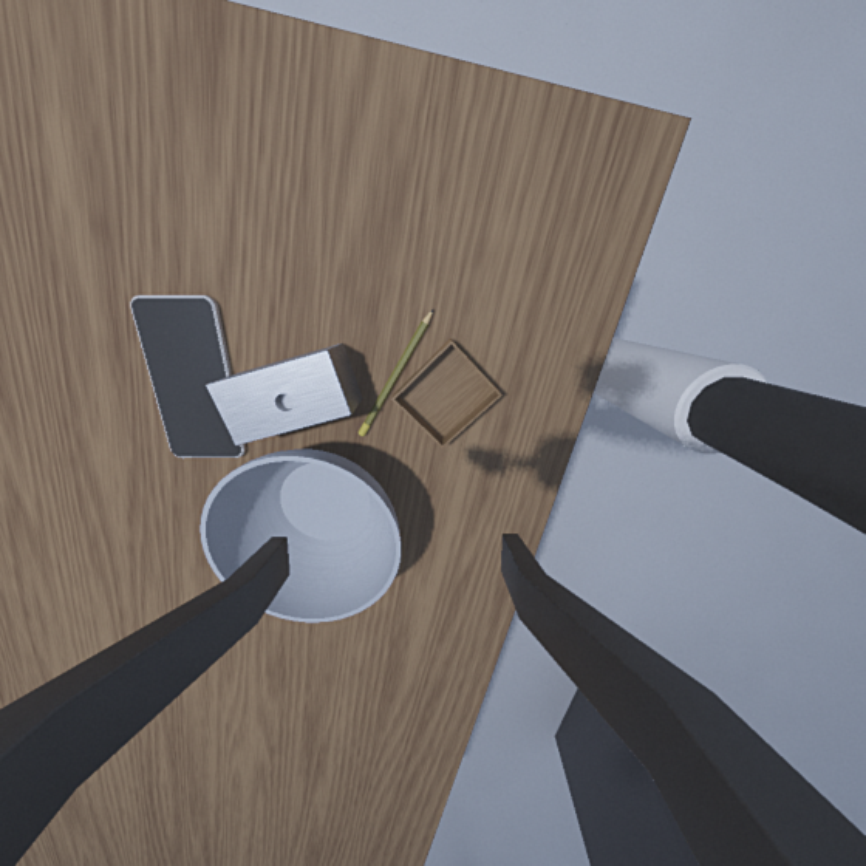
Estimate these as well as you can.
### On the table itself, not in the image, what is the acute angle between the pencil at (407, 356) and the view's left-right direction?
approx. 59 deg

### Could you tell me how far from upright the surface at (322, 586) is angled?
approx. 24 deg

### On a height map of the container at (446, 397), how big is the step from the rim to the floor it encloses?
approx. 0.8 inches

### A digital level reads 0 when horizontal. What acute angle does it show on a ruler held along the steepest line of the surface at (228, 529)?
approx. 71 deg

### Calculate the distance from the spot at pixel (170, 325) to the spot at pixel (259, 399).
approx. 4.7 inches

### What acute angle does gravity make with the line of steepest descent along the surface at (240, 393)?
approx. 90 deg

